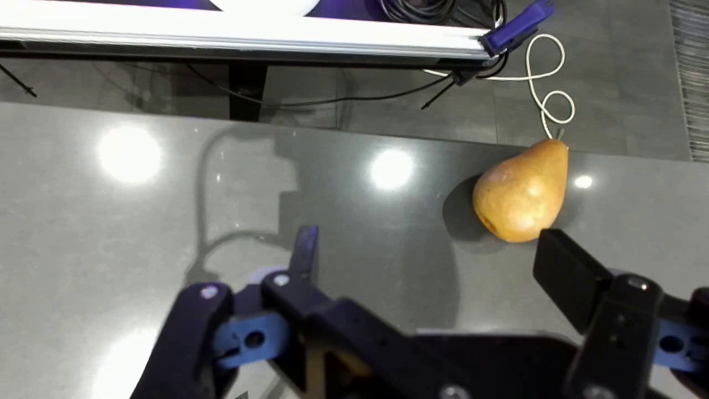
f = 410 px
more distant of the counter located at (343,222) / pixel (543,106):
Pixel (543,106)
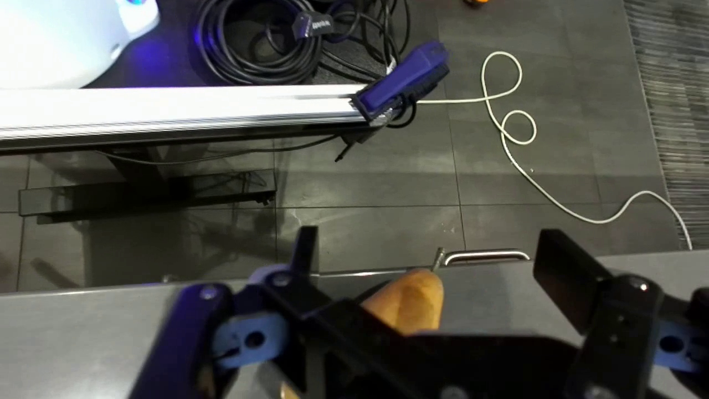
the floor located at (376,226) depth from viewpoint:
50.8 in
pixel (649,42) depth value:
72.1 in
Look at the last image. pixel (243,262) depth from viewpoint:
45.8 in
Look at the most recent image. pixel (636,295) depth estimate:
4.3 in
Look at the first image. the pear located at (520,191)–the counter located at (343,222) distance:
5.5 in
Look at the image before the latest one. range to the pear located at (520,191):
12.4 in
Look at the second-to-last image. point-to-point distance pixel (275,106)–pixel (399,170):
41.5 in
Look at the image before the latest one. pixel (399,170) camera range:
13.7 in
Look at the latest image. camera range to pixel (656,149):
66.6 in
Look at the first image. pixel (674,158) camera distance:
68.1 in
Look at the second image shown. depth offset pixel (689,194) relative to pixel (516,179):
9.1 in
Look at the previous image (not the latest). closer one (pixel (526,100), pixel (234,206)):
Pixel (234,206)
